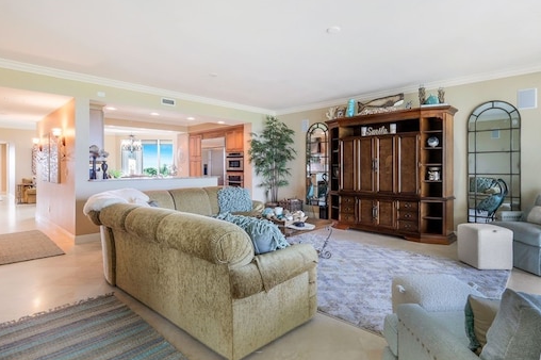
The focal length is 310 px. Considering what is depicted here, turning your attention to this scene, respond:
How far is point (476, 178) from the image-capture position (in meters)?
4.82

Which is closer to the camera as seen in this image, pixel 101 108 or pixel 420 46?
pixel 420 46

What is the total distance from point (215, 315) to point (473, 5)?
10.8 ft

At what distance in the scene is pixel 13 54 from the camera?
401 cm

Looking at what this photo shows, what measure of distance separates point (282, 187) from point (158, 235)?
18.2ft

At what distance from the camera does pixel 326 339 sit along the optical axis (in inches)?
87.2

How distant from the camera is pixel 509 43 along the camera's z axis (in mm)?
3401

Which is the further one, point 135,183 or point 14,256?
point 135,183

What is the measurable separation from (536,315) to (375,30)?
3.01m

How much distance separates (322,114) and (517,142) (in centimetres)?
361

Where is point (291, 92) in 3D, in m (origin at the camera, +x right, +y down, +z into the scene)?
(0.41, -1.69, 5.79)

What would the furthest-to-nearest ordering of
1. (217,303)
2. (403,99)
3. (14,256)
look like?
(403,99) → (14,256) → (217,303)

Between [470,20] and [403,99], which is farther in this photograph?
[403,99]

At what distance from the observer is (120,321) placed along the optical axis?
8.29 ft

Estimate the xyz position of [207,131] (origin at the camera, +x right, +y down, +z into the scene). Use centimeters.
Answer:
(-176, -137, 864)

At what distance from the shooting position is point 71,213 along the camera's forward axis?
513 cm

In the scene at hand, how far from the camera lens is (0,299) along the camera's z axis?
2.99 m

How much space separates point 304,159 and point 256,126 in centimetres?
145

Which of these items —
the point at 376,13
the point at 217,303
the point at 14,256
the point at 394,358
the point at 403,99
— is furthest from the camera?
the point at 403,99

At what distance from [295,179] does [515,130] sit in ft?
14.3

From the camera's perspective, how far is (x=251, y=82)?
517 cm

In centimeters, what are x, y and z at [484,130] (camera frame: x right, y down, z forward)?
(343, -80, 471)

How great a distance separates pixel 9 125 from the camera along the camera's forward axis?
982 cm
